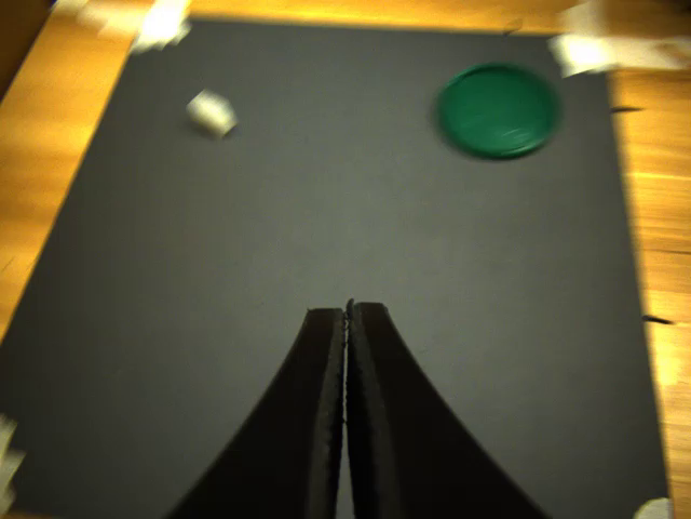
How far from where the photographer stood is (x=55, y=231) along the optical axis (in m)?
0.439

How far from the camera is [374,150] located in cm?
46.6

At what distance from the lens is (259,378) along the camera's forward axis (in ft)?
1.224

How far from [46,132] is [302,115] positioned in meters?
0.189

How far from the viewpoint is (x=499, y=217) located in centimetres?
42.6

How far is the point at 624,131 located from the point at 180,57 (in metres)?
0.341

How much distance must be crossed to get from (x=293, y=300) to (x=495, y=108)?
0.202 metres

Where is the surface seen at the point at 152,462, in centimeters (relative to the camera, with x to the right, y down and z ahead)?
(-10.3, 10.7, 35.1)

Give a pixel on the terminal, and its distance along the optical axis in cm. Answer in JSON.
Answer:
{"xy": [212, 112], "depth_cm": 48.2}

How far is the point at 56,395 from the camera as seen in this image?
37.4cm

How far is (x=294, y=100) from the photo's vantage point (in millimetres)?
497

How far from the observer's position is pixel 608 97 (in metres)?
0.474

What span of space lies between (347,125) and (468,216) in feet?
0.390

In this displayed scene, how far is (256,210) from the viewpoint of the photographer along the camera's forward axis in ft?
1.453

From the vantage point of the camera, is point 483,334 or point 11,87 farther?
point 11,87

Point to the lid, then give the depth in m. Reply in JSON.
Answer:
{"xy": [499, 110], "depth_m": 0.466}

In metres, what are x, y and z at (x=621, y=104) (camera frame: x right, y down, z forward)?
(0.194, -0.111, 0.469)

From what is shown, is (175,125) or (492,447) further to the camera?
(175,125)
